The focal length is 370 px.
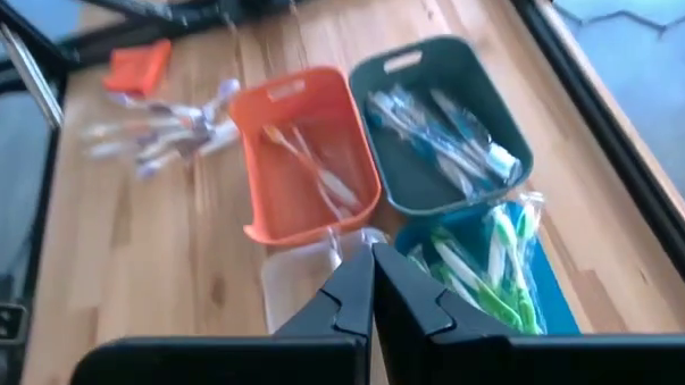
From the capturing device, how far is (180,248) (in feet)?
1.529

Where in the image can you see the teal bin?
(489,273)

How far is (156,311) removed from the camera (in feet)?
1.437

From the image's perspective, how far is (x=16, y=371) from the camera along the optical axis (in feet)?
1.433

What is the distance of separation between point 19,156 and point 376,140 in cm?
57.4

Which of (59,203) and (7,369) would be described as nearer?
(7,369)

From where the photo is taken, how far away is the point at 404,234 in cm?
35.9

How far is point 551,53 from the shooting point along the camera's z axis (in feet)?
1.541

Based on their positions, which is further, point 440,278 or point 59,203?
point 59,203

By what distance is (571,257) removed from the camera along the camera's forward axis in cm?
38.0

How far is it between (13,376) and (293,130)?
1.482 ft

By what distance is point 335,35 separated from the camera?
1.857 feet

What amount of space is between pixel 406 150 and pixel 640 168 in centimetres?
24.9

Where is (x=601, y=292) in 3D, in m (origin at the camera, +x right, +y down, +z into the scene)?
(0.257, 0.099, 0.362)

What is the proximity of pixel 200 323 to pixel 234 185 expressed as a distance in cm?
17.5

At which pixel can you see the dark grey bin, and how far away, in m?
(442, 125), 0.428 m

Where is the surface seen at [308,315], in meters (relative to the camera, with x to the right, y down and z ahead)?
(-0.006, 0.021, 0.064)

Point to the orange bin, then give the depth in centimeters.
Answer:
(306, 153), 46.6 centimeters

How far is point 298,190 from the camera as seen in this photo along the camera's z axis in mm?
455

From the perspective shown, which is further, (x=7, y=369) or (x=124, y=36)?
(x=124, y=36)
